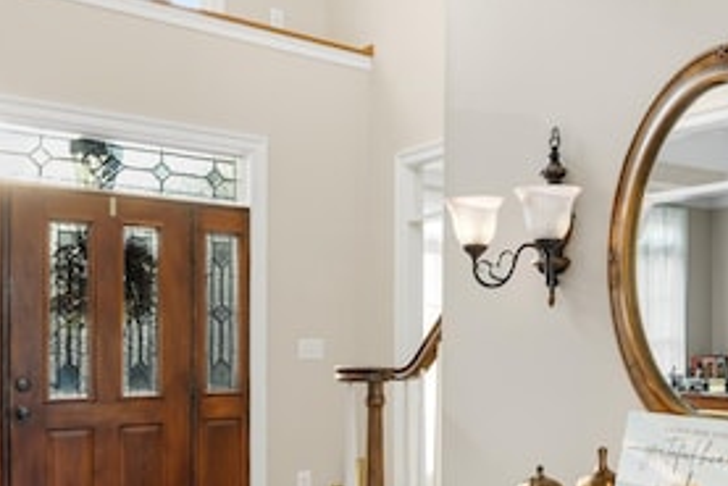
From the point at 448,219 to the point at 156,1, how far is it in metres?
2.78

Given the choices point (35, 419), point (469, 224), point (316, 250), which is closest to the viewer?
point (469, 224)

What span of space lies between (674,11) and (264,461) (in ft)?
11.8

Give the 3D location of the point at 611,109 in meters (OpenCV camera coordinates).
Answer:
(0.69, -0.37, 2.33)

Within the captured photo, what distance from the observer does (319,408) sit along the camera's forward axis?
5.13m

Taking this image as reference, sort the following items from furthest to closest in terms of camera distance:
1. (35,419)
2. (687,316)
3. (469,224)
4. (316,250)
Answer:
(316,250) → (35,419) → (469,224) → (687,316)

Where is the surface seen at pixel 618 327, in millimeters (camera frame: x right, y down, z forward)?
(692, 227, 2196)

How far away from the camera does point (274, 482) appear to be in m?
4.94

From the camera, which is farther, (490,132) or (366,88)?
(366,88)

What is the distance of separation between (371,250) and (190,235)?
109cm

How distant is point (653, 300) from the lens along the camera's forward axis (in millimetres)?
2120

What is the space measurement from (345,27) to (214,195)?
149cm

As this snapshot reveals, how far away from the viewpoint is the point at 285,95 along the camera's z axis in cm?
523

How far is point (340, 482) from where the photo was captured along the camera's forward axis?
5085 millimetres

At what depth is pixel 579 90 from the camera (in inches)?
96.2

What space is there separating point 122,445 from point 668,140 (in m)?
3.49

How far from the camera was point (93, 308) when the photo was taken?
15.1 ft

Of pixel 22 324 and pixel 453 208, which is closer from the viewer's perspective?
pixel 453 208

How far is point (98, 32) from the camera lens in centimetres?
475

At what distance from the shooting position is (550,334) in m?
2.46

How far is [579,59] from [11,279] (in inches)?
124

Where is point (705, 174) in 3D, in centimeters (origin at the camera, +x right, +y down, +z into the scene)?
(84, -17, 200)

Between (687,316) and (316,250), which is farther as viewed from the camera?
(316,250)
